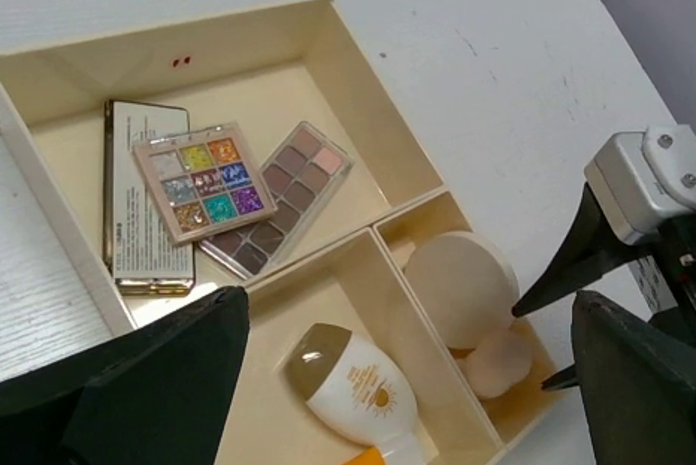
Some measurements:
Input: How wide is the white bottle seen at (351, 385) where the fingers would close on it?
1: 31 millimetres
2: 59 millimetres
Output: 2
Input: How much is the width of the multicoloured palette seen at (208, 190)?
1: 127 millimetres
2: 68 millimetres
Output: 2
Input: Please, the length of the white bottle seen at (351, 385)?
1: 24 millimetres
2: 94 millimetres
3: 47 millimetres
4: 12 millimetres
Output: 2
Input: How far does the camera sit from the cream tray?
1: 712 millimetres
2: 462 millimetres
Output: 2
